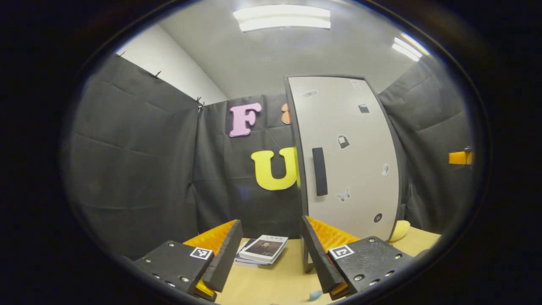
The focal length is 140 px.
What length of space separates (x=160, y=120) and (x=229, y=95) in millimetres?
2343

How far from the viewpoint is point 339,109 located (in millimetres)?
434

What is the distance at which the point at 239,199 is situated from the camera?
0.96 m

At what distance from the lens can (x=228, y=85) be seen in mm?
2368

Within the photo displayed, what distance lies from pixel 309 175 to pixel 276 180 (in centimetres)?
56.5

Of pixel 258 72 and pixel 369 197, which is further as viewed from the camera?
pixel 258 72

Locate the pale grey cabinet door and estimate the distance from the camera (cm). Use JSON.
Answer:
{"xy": [351, 169], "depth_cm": 38.1}

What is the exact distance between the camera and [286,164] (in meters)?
0.97

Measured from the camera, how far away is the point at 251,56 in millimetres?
1667

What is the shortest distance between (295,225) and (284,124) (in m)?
0.91

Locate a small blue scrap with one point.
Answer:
(316, 294)

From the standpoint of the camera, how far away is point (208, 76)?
6.434ft

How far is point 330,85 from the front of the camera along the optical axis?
0.47 m

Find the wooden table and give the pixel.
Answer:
(275, 281)

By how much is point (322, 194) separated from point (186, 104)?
1.36 metres

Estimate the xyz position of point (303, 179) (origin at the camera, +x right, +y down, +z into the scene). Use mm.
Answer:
(103, 92, 410)

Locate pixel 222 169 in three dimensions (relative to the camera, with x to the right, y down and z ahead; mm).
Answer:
(-385, 143, 1038)

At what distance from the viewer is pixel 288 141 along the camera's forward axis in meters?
1.04

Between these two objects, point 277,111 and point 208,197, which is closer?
point 208,197

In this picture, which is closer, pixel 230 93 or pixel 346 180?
pixel 346 180
